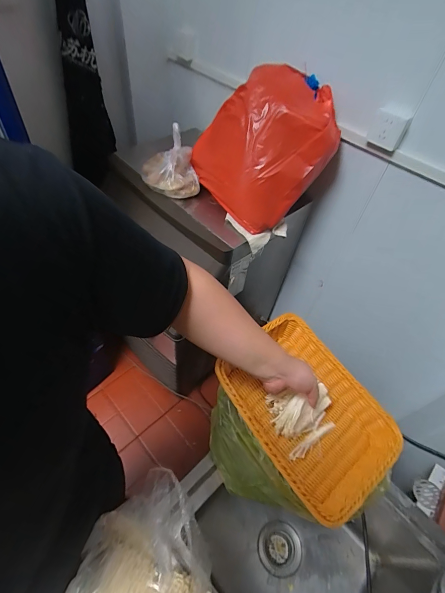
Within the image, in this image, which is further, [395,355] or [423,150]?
[395,355]

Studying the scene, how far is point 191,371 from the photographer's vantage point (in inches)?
54.79

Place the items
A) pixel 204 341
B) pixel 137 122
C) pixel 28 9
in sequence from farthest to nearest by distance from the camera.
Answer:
pixel 137 122, pixel 28 9, pixel 204 341

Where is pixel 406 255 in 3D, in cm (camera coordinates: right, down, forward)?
(69.5, -15.3, 116.3)

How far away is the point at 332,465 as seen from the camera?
23.95 inches

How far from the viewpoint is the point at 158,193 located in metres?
1.070

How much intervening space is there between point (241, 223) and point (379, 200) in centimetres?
51.9

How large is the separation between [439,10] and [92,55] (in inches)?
45.10

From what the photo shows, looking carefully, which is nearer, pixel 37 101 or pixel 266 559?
pixel 266 559

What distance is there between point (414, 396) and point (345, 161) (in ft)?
3.199

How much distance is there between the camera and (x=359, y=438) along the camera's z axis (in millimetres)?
646

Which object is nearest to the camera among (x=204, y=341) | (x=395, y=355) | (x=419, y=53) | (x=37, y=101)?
(x=204, y=341)

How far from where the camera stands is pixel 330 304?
1.444 meters

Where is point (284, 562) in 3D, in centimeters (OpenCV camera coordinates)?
(15.7, 67.9, 78.8)

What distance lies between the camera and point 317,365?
2.302 feet

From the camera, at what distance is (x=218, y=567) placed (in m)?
0.783

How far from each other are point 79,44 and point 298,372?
1351mm

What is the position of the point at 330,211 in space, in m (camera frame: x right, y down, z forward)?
(0.432, -0.340, 1.236)

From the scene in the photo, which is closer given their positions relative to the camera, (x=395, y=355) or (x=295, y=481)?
(x=295, y=481)

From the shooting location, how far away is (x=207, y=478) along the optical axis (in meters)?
0.663

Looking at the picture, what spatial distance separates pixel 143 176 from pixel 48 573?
105.1 centimetres

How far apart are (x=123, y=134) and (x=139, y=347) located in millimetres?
1045

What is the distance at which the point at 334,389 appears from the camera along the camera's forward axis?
68.4cm
